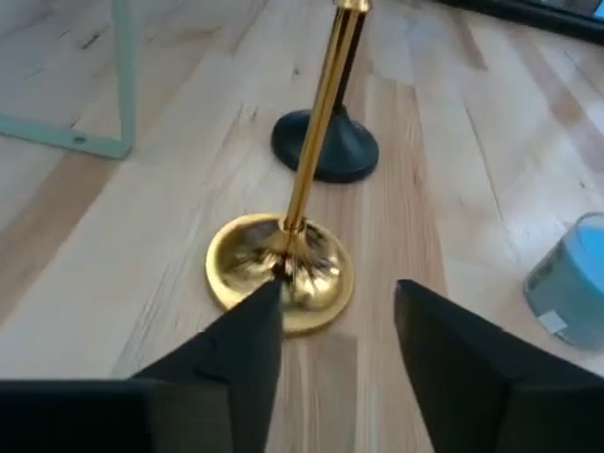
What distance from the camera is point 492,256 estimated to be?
0.227 m

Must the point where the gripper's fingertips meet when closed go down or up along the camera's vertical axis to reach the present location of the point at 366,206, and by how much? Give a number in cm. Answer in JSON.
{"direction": "up", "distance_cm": 3.2}

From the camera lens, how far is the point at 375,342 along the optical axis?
0.175 meters

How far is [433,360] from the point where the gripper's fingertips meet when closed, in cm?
3.3

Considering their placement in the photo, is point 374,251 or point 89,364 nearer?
point 89,364

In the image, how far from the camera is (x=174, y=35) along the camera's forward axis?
34.6cm

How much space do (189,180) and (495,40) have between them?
46.6 cm

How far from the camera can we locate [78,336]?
0.153 m

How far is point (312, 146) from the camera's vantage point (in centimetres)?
14.1

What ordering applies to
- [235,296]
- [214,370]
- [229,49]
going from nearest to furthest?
[214,370] → [235,296] → [229,49]

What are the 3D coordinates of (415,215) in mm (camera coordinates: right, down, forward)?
(67, -6, 240)

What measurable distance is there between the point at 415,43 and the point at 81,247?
406 mm

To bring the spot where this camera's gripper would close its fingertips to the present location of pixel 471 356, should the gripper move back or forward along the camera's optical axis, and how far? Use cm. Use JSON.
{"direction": "back", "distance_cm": 4.2}

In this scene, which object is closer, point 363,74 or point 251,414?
point 251,414

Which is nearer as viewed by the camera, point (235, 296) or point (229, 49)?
point (235, 296)

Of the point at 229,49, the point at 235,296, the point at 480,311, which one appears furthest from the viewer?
the point at 229,49

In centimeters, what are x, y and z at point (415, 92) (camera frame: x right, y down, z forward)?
(10.0, -11.8, 35.8)

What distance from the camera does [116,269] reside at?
176 mm

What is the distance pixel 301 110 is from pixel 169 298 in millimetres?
163

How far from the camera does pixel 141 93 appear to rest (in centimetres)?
27.4

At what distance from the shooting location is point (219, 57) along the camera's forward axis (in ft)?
1.094

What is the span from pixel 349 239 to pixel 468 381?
149 mm

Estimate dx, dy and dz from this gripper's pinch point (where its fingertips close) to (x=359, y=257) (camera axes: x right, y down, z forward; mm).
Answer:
(18, -4, 99)

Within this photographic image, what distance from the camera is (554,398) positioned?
0.159 ft

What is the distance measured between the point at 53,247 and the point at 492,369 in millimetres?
180

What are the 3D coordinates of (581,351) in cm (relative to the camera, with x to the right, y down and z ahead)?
(13.4, 6.0, 19.2)

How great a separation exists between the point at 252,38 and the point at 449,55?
215 millimetres
